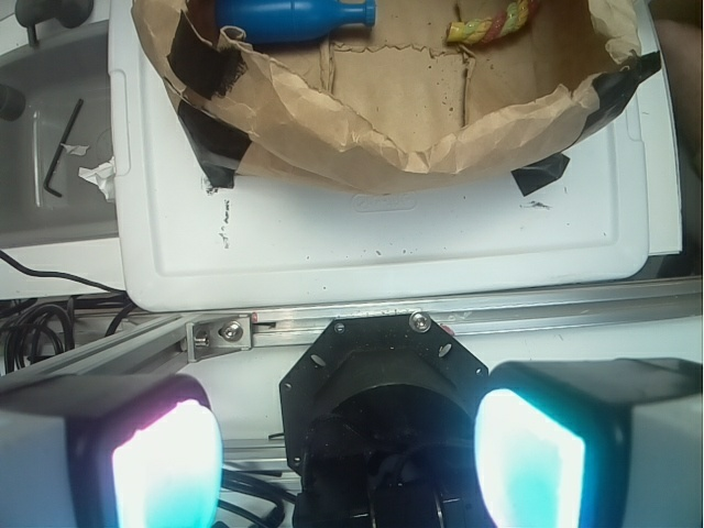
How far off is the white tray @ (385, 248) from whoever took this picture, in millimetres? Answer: Depth: 275 millimetres.
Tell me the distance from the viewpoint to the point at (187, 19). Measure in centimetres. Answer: I'd estimate 13.5 centimetres.
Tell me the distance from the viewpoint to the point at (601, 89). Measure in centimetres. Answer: Looks like 14.3 centimetres.
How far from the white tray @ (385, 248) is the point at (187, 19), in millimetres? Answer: About 189 millimetres apart.
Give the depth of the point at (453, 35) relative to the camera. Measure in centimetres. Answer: Approximately 25.4 centimetres.
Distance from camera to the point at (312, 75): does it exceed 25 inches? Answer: No
